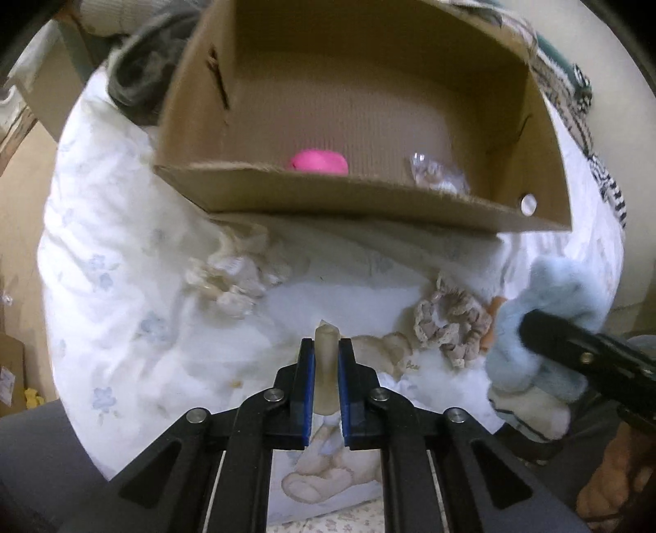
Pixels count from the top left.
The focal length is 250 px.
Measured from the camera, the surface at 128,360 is 129 mm away.
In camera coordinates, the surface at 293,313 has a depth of 162 mm.
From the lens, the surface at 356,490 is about 143 mm away.
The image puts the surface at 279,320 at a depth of 159 mm.
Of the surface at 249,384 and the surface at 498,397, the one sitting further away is the surface at 249,384.
